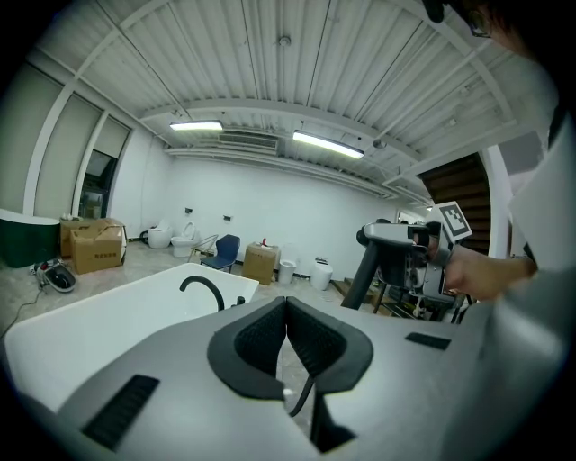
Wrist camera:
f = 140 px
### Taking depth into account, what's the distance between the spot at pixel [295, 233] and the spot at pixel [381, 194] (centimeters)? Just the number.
265.6

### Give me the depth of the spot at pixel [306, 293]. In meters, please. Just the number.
2.473

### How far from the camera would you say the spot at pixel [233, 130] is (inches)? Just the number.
85.2

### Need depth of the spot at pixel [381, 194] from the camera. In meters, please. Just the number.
3.251

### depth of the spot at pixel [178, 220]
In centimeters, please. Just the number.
317.9

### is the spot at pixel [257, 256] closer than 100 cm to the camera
no

